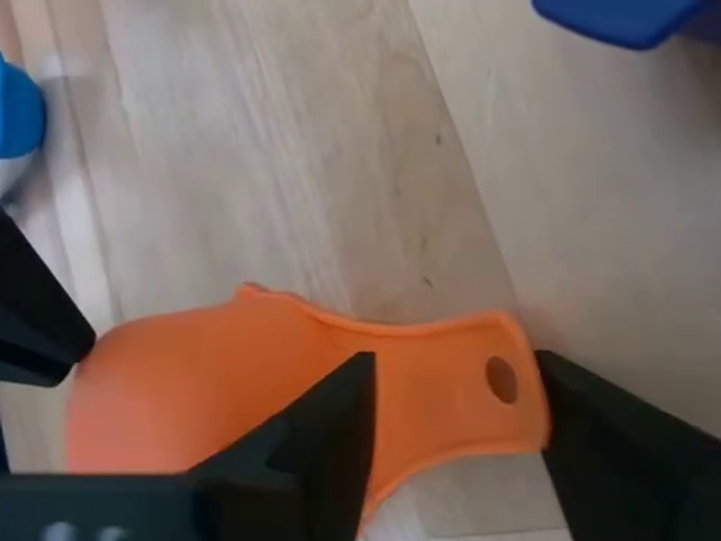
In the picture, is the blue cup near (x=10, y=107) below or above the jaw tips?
In the picture, the blue cup near (x=10, y=107) is above the jaw tips.
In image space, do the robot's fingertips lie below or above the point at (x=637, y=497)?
The robot's fingertips appear above the point at (x=637, y=497) in the picture.
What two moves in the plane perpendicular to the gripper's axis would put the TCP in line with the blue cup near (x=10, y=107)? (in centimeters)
The gripper should go 20.5 cm to the left and 5.1 cm up.
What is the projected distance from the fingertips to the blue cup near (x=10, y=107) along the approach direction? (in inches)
Approximately 6.6 in.
